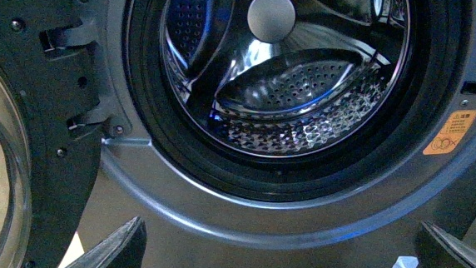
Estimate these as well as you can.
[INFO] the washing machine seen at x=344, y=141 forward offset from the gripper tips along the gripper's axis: 38 cm
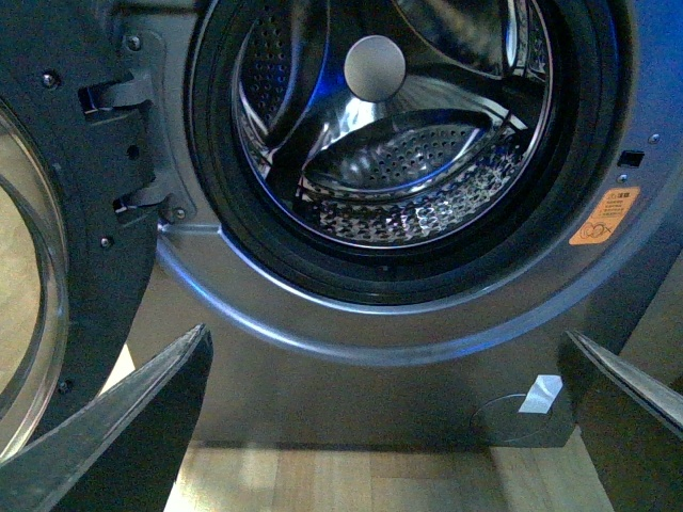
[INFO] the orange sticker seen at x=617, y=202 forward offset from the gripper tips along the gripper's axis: 29 cm
